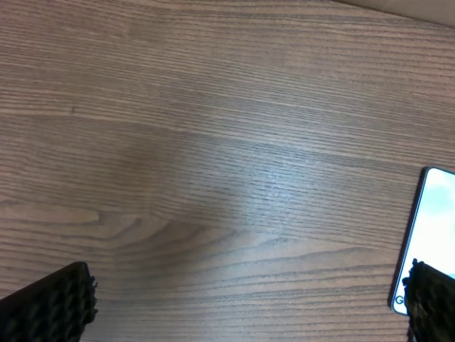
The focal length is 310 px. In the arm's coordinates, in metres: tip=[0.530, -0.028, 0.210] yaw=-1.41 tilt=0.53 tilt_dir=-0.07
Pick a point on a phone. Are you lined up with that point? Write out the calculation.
Phone: at (447, 212)
Spot straight below the gripper: (212, 217)
Gap right in the picture: about 0.249 m
Gap up in the picture: about 0.004 m
Picture right, in the arm's axes = (cos(yaw), sin(yaw)) = (cos(-1.41), sin(-1.41)) = (0.160, -0.987)
Picture up, in the arm's axes = (-sin(yaw), cos(yaw)) = (0.987, 0.160)
Move = gap right * picture right + gap up * picture up = 0.249 * (0.160, -0.987) + 0.004 * (0.987, 0.160) = (0.044, -0.245) m
Target = tip + move = (0.530, -0.028) + (0.044, -0.245) = (0.574, -0.273) m
Distance to move = sqrt(0.044^2 + (-0.245)^2) = 0.249 m
Lined up (within 0.02 m)? 0.249 >= 0.02, so no
